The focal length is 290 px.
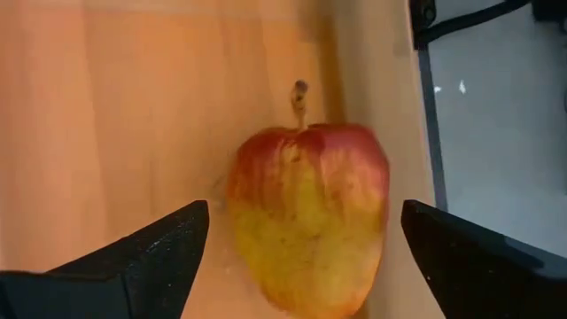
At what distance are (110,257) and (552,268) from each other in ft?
0.304

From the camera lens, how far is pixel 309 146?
102 millimetres

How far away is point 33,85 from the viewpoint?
130 mm

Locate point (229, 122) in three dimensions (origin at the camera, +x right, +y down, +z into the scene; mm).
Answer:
(-29, -22, 162)

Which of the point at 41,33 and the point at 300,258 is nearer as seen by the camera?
the point at 300,258

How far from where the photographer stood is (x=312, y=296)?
0.352ft

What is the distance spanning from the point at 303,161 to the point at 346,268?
4.1 centimetres

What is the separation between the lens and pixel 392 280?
0.155 metres

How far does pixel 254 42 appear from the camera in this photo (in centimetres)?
16.9

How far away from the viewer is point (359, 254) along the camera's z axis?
102mm

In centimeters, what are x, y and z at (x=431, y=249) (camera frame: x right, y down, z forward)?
(4.7, 2.8, 8.9)

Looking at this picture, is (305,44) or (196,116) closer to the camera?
(196,116)

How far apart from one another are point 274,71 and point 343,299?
12.7 centimetres

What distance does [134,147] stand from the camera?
144mm

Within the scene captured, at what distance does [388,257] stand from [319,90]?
0.106m

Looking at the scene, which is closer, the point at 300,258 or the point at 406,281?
the point at 300,258

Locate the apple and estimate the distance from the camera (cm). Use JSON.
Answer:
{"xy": [310, 217], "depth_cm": 10.4}

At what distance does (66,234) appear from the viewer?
13.2 cm
